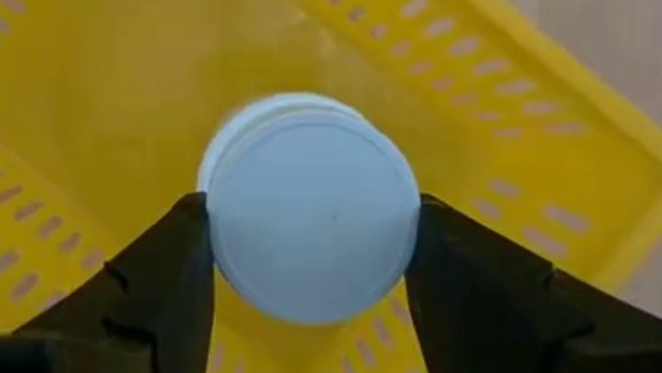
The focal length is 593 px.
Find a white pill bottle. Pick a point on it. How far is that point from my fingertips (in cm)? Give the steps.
Where the fingertips would meet: at (304, 215), depth: about 10.9 cm
White pill bottle: at (309, 209), depth: about 8.8 cm
Forward = object depth - fingertip depth = 8.8 - 10.9 = -2.1 cm
Right of the fingertips: about -0.1 cm
Down from the fingertips: about -0.4 cm
Total distance = sqrt(forward^2 + right^2 + down^2) = sqrt((-2.1)^2 + (-0.1)^2 + (-0.4)^2) = 2.1 cm
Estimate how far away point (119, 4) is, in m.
0.153
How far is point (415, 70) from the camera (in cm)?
14.0
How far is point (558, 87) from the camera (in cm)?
10.2
